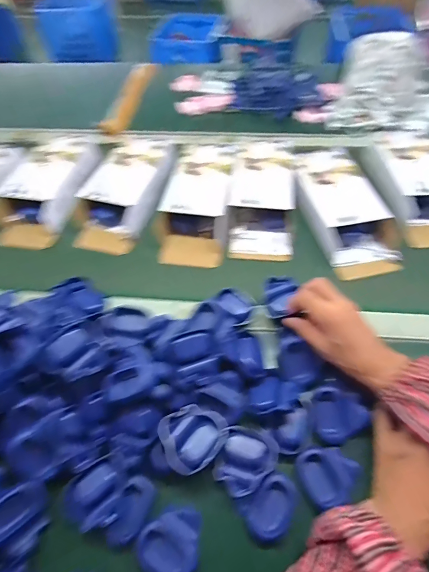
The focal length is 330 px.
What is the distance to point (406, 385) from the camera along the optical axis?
12.88 inches

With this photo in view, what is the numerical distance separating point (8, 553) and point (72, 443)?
101 millimetres

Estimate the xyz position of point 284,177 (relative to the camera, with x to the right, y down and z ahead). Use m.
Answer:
(0.121, -0.186, 0.561)

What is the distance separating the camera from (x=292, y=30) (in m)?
2.06

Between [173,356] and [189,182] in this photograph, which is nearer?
[173,356]

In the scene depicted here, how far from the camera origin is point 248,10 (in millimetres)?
2101

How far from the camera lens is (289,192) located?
1.776 feet

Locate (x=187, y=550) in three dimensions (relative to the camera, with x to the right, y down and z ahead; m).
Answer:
(-0.025, 0.249, 0.308)

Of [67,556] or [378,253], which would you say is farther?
[378,253]

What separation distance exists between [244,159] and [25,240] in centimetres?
40.1

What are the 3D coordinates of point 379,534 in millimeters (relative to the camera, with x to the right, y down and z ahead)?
(136, 205, 269)

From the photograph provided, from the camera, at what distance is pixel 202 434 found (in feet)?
1.17

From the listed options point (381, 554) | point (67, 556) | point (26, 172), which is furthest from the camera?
point (26, 172)

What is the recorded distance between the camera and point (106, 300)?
1.518ft

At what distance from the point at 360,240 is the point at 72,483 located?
51.1cm

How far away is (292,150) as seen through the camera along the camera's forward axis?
60.7cm

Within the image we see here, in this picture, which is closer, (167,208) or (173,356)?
(173,356)

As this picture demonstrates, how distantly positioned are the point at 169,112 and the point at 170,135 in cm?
15.9

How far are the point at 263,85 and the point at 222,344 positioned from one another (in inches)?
26.71

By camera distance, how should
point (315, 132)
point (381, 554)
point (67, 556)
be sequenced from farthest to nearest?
point (315, 132) → point (67, 556) → point (381, 554)

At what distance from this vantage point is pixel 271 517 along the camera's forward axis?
1.073ft

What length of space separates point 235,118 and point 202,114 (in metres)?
0.08

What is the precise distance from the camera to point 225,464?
13.71 inches
